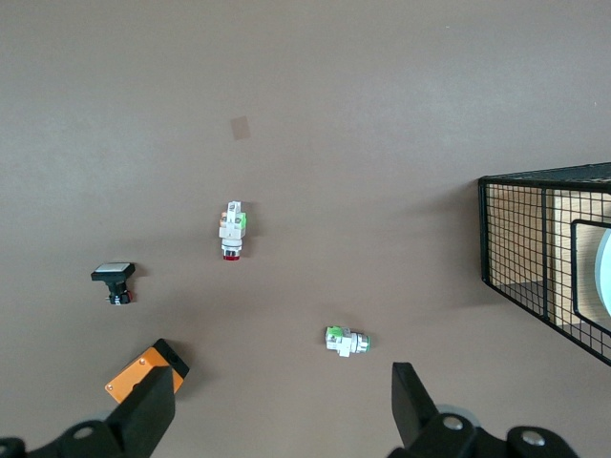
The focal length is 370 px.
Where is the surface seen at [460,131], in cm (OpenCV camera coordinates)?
(21.3, -14.3, 51.7)

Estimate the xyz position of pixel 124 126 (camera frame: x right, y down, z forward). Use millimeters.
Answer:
(-262, -152, 523)

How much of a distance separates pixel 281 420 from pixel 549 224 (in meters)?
0.48

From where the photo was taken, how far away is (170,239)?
1.807 ft

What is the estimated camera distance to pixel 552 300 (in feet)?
1.31

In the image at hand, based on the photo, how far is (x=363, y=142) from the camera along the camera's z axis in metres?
0.52

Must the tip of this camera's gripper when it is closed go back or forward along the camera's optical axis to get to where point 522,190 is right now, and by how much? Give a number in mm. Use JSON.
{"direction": "forward", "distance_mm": 264}

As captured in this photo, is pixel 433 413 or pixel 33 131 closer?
pixel 433 413

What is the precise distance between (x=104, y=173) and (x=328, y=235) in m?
0.34

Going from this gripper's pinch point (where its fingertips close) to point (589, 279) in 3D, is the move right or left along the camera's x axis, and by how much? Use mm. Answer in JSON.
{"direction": "right", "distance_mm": 300}

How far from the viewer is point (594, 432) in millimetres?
594

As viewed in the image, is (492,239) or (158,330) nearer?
(492,239)

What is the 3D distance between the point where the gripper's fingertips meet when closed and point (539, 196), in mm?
362

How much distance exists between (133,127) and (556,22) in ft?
1.95

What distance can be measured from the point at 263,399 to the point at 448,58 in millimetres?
578

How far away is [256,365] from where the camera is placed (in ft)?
1.92

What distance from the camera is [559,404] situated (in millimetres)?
587

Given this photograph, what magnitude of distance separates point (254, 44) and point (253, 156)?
151 mm

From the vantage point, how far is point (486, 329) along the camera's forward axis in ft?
1.86

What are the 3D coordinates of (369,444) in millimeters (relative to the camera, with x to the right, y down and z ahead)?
(101, 348, 605)

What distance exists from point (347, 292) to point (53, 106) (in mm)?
500

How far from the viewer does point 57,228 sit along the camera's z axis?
1.805 feet

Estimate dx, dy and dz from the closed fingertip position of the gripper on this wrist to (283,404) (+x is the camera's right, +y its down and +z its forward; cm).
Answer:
(-3.1, 21.4, 43.1)

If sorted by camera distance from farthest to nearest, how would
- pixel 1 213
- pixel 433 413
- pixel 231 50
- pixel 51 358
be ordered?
pixel 51 358 → pixel 1 213 → pixel 231 50 → pixel 433 413

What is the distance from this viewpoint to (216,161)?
0.53m

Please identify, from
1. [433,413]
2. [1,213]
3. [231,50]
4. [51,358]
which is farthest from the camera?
[51,358]
